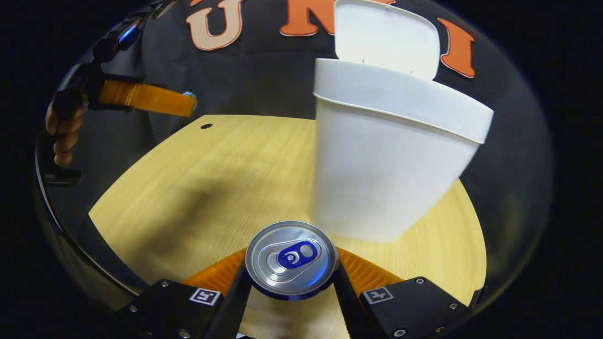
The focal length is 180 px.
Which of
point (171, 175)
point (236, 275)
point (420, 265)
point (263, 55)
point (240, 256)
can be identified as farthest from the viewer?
point (263, 55)

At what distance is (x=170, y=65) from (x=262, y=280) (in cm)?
77.0

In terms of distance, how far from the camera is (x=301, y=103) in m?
0.576

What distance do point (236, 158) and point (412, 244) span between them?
42.2 cm

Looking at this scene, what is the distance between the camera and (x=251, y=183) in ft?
1.046

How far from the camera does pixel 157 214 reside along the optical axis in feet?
0.762

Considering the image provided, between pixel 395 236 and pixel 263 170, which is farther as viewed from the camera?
pixel 263 170

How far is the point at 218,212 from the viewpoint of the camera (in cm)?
25.9

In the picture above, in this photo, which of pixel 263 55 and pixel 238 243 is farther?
pixel 263 55

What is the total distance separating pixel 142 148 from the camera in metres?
0.569

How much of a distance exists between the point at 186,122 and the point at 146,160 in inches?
12.07

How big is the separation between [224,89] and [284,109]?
0.262 m

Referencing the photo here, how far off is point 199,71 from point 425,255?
89.2 centimetres

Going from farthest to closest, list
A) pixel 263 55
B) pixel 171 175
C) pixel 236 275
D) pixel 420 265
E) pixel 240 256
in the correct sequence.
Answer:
pixel 263 55, pixel 171 175, pixel 420 265, pixel 240 256, pixel 236 275

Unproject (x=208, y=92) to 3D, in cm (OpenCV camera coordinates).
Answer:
(-35.6, -35.3, 54.9)

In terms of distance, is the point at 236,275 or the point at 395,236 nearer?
the point at 236,275

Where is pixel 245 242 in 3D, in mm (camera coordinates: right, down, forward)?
(-79, 118, 218)

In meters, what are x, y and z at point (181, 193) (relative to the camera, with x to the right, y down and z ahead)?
(-0.240, 0.052, 0.284)

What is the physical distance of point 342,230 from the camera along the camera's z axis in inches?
9.29

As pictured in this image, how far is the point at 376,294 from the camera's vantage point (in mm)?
61

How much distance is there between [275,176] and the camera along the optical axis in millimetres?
335

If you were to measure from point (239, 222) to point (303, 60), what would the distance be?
527 millimetres

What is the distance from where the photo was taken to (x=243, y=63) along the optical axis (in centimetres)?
48.0
